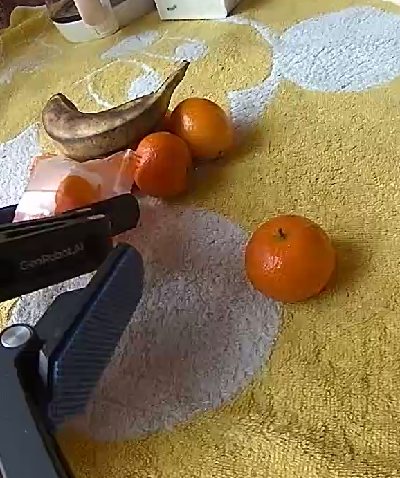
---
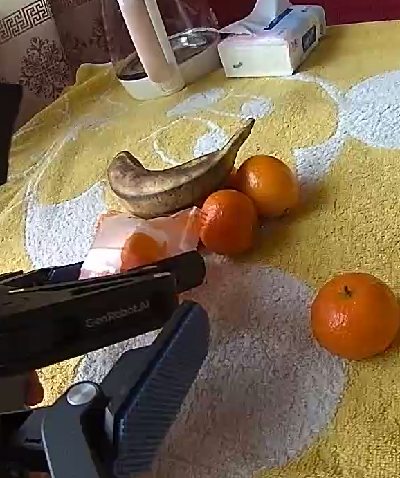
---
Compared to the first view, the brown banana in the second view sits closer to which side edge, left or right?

right

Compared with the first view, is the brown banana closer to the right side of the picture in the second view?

yes

